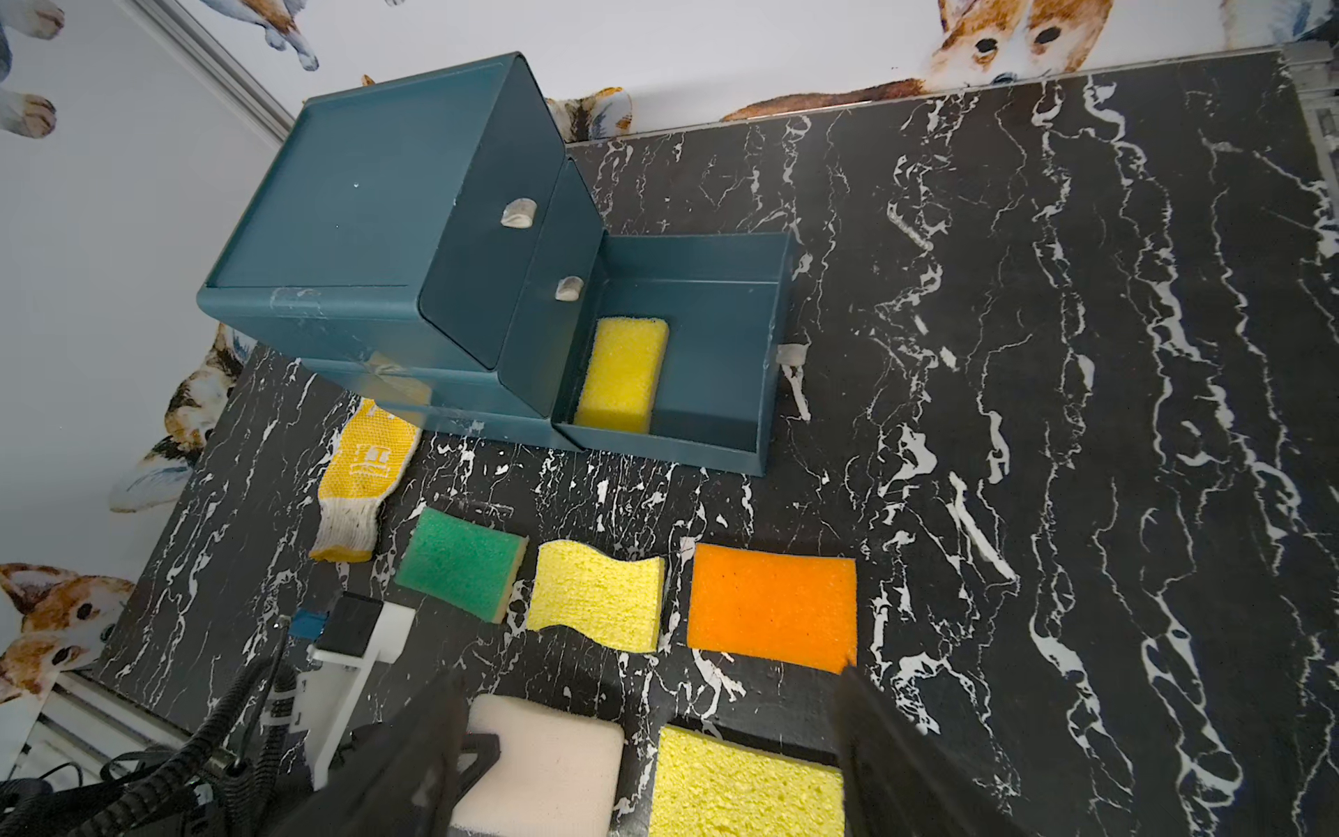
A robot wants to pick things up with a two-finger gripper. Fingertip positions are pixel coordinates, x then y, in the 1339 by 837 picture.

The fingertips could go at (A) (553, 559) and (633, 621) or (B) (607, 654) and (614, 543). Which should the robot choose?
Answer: B

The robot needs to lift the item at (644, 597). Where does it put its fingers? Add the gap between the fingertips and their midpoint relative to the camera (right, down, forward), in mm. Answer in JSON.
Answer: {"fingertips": [[591, 653], [612, 538]], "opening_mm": 85, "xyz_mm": [-40, 131, 390]}

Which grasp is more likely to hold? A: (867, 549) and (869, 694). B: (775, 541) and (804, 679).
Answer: B

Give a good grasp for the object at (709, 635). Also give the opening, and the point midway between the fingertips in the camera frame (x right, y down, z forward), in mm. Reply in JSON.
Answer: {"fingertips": [[767, 675], [773, 541]], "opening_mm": 88, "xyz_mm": [90, 125, 348]}

